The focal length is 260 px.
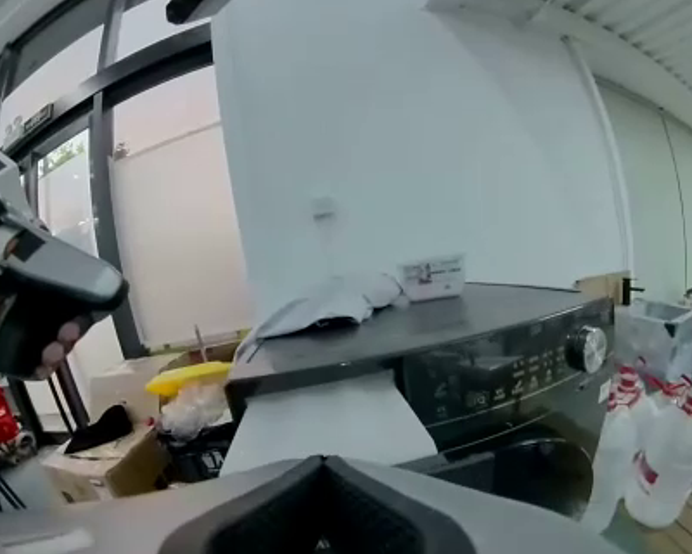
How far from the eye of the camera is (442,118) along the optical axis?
3.859 ft

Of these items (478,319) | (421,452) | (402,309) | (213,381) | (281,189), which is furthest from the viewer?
(281,189)

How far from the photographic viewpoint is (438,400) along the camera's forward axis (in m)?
0.260

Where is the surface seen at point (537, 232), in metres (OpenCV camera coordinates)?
(0.979, -0.260, 1.227)

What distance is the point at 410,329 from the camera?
1.143 ft

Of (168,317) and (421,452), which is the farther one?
(168,317)

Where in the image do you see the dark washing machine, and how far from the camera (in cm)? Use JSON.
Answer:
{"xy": [512, 352], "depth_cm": 27.2}

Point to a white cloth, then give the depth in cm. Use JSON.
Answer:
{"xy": [326, 307], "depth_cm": 44.0}

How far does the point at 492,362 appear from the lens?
268 millimetres

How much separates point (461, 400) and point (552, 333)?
149 mm

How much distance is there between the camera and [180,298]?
133.5cm

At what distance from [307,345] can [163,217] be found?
1.454 meters

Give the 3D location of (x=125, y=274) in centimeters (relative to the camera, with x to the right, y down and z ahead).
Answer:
(-132.6, -7.4, 129.2)

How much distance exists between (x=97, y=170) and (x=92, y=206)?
23.8 cm

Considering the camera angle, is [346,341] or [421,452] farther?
[346,341]

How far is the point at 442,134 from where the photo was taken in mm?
1175

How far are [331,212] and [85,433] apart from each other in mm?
1464

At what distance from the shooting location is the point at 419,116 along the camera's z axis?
1.165 m

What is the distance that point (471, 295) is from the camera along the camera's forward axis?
0.535 m
